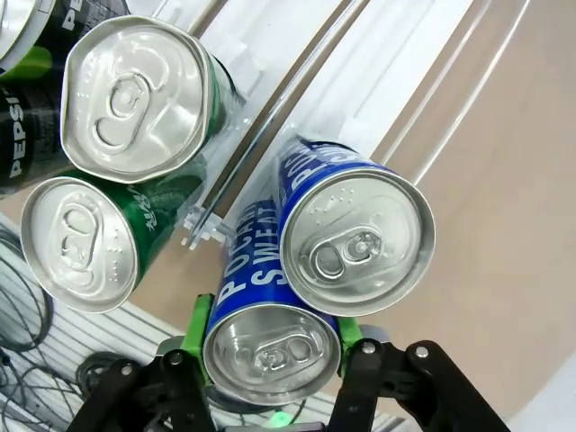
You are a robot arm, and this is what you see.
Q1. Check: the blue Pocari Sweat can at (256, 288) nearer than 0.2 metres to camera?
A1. yes

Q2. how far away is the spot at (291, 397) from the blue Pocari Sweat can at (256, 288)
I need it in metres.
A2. 0.047 metres

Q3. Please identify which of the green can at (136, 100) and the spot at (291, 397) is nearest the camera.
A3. the green can at (136, 100)

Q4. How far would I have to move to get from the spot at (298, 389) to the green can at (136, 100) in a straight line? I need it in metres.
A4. 0.113 metres

